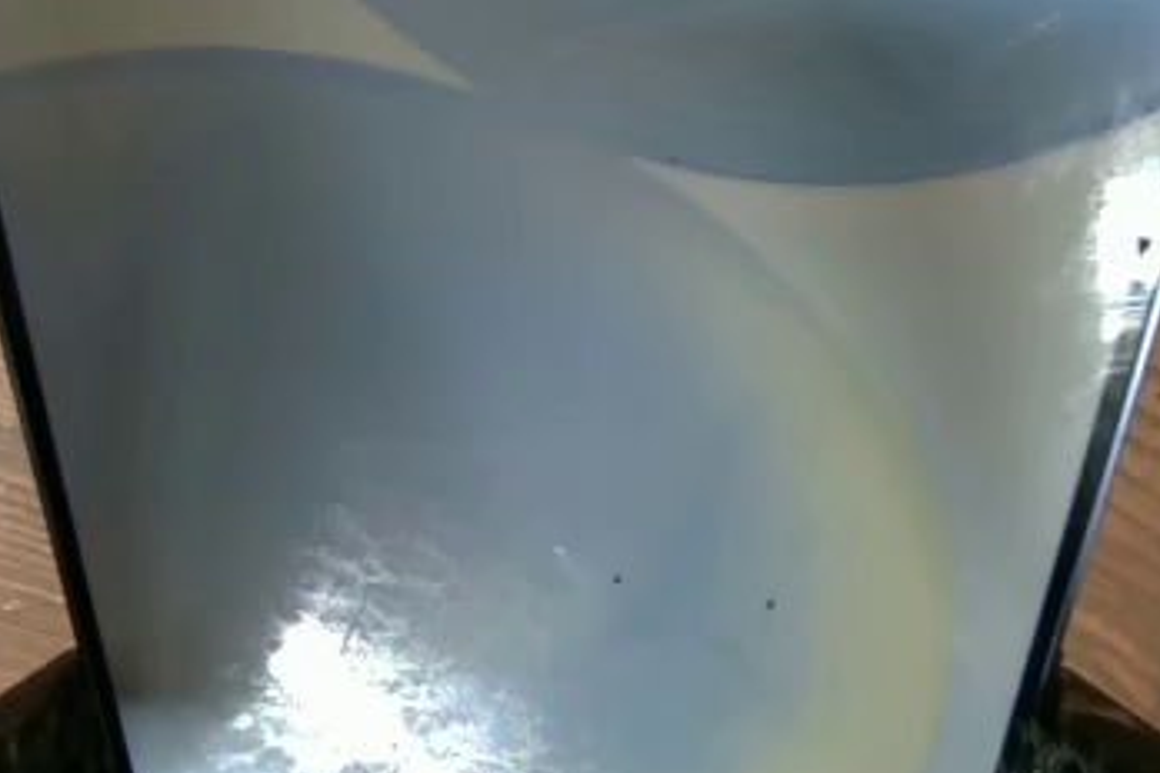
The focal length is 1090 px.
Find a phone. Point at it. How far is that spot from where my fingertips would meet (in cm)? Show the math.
Where the fingertips would meet: at (572, 715), depth ≈ 9.5 cm
Phone: at (585, 111), depth ≈ 6.4 cm
Ahead = object depth - fingertip depth = 6.4 - 9.5 = -3.1 cm
Right of the fingertips ≈ 0.1 cm
Down from the fingertips ≈ -4.7 cm
Total distance = √(ahead² + right² + down²) = √((-3.1)² + 0.1² + (-4.7)²) = 5.6 cm
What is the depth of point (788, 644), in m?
0.080
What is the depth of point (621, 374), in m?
0.071
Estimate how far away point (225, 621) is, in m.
0.081
